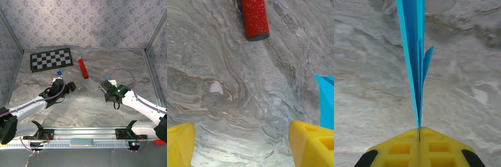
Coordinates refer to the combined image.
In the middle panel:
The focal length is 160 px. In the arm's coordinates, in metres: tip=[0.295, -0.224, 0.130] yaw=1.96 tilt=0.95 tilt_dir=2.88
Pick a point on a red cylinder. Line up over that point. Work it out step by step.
Red cylinder: at (253, 5)
Where the gripper would land: (175, 121)
Gap right in the image ≈ 0.091 m
Gap up in the image ≈ 0.178 m
Image right, in the arm's axes = (cos(yaw), sin(yaw)) = (cos(1.96), sin(1.96)) = (-0.379, 0.925)
Image up, in the arm's axes = (-sin(yaw), cos(yaw)) = (-0.925, -0.379)
Move = gap right * image right + gap up * image up = 0.091 * (-0.379, 0.925) + 0.178 * (-0.925, -0.379) = (-0.199, 0.017) m
Goal = tip + move = (0.295, -0.224) + (-0.199, 0.017) = (0.096, -0.207) m
Length of the move = sqrt((-0.199)^2 + 0.017^2) = 0.200 m
Already lined up (within 0.02 m)? 0.200 >= 0.02, so no
